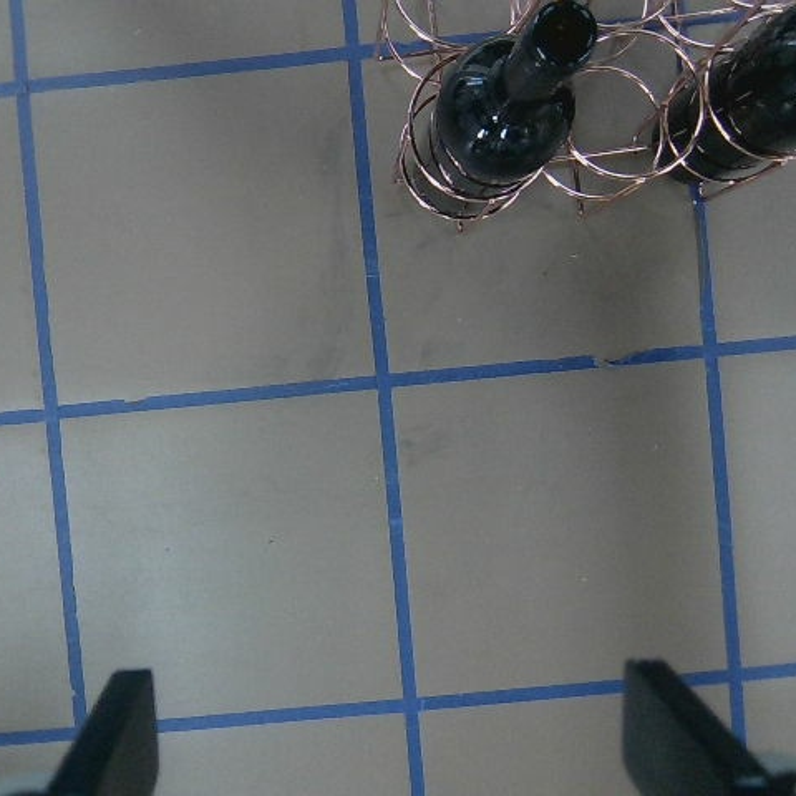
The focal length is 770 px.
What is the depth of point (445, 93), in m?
0.399
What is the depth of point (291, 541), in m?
0.561
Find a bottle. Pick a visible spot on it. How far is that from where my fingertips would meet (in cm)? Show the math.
Where the fingertips would meet: pixel (385, 681), depth ~ 16.0 cm
Bottle: pixel (501, 123), depth ~ 37.6 cm
Forward = object depth - fingertip depth = 37.6 - 16.0 = 21.6 cm
Right of the fingertips ~ 7.2 cm
Down from the fingertips ~ -19.2 cm
Total distance = sqrt(forward**2 + right**2 + down**2) = sqrt(21.6**2 + 7.2**2 + (-19.2)**2) = 29.8 cm
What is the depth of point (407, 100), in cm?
55.3
